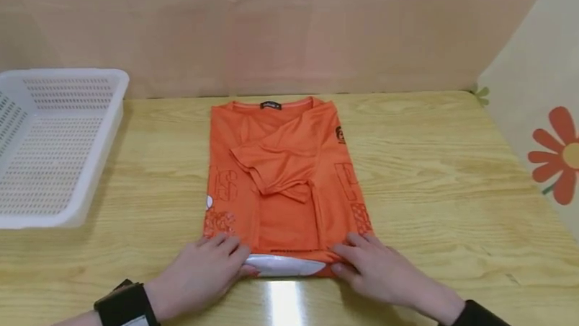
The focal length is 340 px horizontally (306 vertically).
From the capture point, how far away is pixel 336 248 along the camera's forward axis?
0.488 meters

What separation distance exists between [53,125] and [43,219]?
1.024 feet

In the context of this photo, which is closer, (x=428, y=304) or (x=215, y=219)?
(x=428, y=304)

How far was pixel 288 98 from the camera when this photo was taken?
71.9cm

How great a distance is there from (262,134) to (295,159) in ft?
0.290

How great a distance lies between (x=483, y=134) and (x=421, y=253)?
32.6 centimetres

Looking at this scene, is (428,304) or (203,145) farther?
(203,145)

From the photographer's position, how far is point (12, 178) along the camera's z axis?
1.824ft

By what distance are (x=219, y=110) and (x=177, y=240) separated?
292 mm

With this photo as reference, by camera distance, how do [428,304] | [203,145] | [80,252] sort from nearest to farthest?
[428,304]
[80,252]
[203,145]

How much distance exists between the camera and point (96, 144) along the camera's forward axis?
49.5cm

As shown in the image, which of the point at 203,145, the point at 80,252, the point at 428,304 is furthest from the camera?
the point at 203,145

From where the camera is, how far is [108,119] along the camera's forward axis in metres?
0.528

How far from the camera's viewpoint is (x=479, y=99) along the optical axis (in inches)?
30.22

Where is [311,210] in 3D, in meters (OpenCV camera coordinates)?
(0.034, 0.083, 0.567)

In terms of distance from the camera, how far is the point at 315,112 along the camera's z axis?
69.5 centimetres

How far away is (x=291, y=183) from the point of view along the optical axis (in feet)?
1.929

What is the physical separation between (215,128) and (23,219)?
353 millimetres

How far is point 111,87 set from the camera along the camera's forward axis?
62.2cm

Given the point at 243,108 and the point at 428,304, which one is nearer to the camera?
the point at 428,304

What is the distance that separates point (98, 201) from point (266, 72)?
40.9 centimetres

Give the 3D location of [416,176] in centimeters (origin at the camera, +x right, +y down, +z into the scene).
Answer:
(21.6, 2.2, 63.3)

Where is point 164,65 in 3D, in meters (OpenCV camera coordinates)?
(-0.242, -0.207, 0.622)
